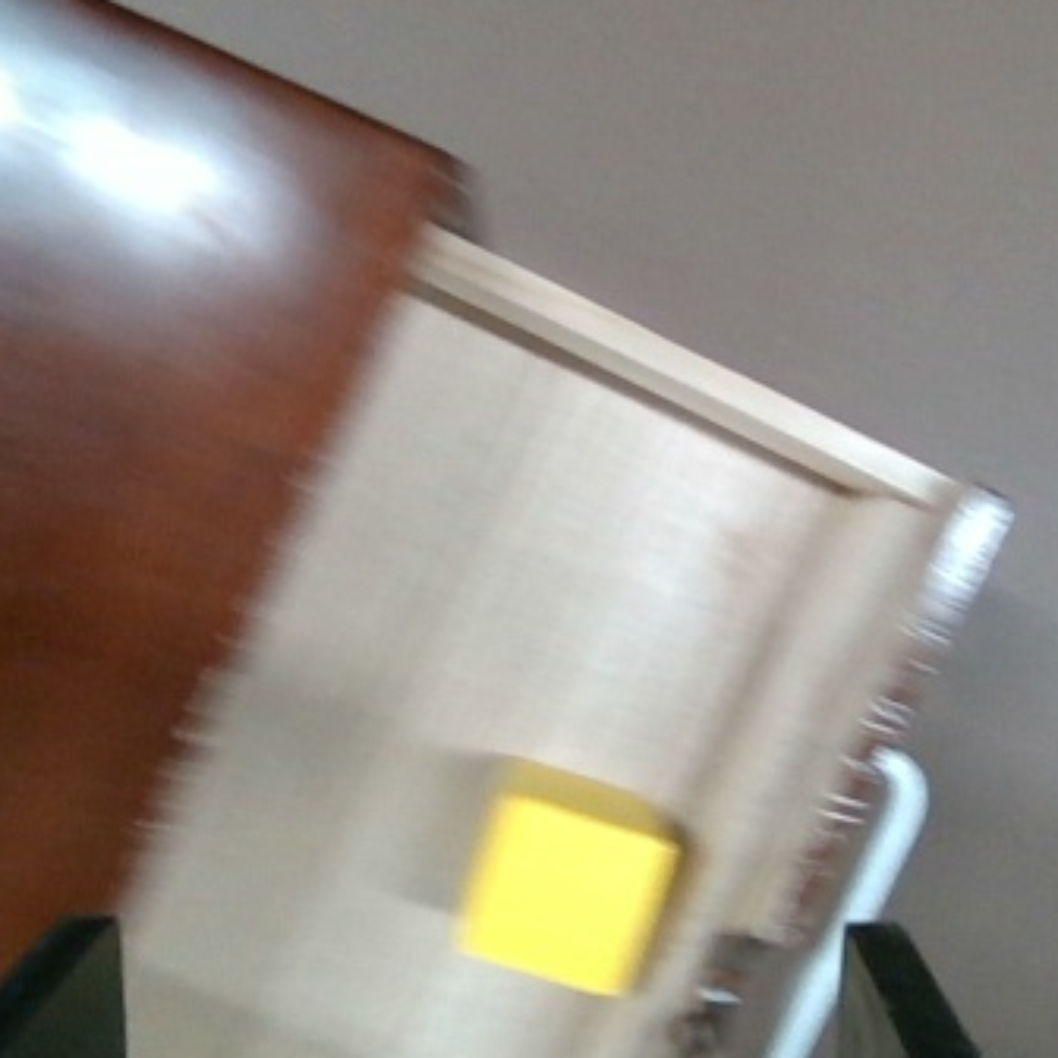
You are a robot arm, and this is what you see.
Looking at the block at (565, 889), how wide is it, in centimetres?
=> ~5.7 cm
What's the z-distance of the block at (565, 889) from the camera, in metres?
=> ~0.349 m
